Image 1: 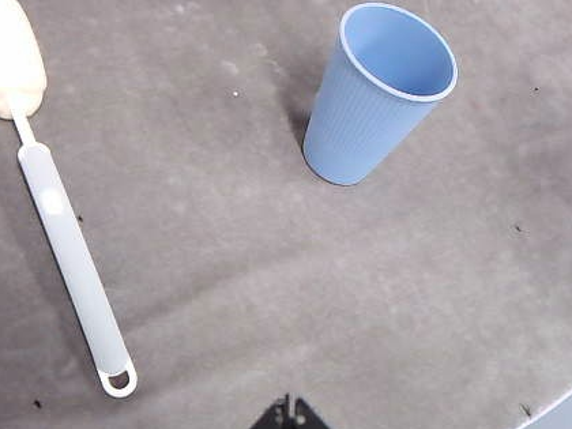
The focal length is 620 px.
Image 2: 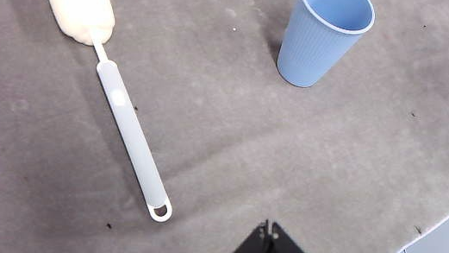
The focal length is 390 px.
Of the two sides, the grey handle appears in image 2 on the left.
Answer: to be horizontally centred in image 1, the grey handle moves right.
